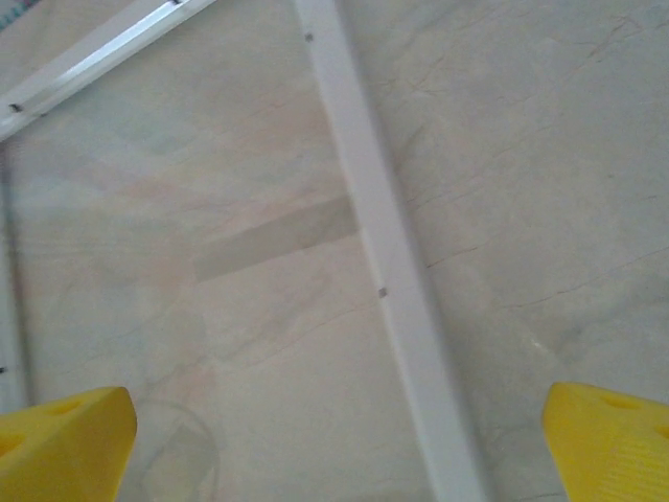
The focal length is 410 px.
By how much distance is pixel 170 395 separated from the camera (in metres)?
0.273

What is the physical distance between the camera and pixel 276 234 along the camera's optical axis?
0.250 metres

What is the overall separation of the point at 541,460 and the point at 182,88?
30.8cm

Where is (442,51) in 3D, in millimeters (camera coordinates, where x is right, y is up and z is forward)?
(60, 107, 218)

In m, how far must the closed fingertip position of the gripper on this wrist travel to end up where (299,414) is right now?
0.156

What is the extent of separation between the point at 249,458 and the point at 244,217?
0.148 meters

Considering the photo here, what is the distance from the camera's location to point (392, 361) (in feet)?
0.714

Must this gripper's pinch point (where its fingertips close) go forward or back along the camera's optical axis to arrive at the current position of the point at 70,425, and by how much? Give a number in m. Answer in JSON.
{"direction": "back", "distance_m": 0.020}

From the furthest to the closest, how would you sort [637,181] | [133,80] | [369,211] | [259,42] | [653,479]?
1. [133,80]
2. [259,42]
3. [369,211]
4. [637,181]
5. [653,479]

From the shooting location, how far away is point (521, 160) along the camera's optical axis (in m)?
0.200

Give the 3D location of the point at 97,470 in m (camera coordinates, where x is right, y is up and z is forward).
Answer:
(-0.046, -0.043, 0.081)

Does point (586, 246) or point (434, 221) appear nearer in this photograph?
point (586, 246)

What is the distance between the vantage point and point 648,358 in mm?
175

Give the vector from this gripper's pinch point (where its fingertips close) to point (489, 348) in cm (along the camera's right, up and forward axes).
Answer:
(7.7, -1.2, 10.7)

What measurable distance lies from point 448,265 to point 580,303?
0.201 feet

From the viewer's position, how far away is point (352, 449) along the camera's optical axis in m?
0.222

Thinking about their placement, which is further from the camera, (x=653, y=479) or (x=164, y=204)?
(x=164, y=204)

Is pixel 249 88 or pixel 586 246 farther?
pixel 249 88

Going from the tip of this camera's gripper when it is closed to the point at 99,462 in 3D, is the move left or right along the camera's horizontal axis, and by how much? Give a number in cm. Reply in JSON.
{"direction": "left", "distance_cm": 4.8}

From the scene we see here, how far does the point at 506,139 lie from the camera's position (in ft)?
0.666

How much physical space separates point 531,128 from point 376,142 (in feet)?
0.256

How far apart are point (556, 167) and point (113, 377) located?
1.021ft

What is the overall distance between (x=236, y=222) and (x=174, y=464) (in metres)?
0.165

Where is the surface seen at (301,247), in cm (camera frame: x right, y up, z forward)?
(-1.6, 0.3, 24.3)

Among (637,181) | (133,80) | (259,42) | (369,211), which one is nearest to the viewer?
(637,181)

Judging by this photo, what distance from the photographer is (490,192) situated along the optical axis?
0.204m

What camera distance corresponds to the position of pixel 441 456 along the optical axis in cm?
20.4
